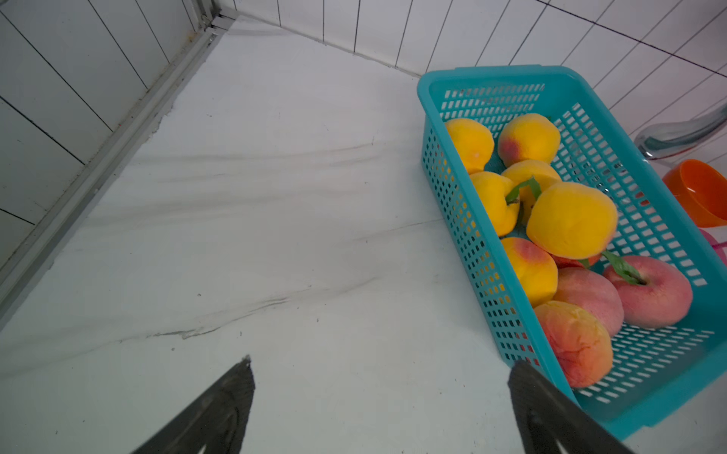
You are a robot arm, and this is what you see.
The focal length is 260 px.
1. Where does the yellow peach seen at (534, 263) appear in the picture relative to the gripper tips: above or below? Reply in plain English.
In the picture, the yellow peach seen at (534, 263) is above the gripper tips.
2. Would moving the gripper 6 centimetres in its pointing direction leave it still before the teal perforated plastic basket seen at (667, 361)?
yes
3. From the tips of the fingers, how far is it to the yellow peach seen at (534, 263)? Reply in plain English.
That's about 22.8 centimetres.
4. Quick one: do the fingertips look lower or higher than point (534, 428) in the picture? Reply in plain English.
The fingertips are higher in the picture.
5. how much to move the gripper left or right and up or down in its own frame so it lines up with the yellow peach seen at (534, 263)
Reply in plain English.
The alignment correction needed for the yellow peach seen at (534, 263) in gripper coordinates is 16.2 centimetres to the right and 5.8 centimetres down.
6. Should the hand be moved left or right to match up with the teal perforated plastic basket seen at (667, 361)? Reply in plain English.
The teal perforated plastic basket seen at (667, 361)? right.
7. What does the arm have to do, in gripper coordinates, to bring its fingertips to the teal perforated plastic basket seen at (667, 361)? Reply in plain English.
It's 26.3 centimetres to the right, 11.4 centimetres down and 8.8 centimetres forward.
